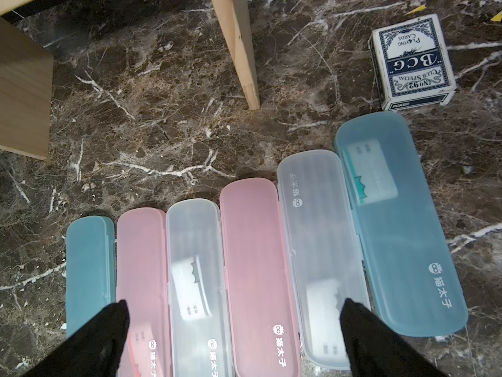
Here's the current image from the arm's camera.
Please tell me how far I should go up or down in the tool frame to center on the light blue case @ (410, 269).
81 millimetres down.
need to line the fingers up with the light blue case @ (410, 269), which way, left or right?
Right.
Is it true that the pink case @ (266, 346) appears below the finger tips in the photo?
Yes.
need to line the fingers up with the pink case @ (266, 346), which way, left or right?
Right.
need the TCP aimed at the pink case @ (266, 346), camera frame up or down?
Down.
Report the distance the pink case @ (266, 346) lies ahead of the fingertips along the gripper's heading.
83 millimetres.
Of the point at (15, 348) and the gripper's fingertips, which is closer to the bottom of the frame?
The point at (15, 348).
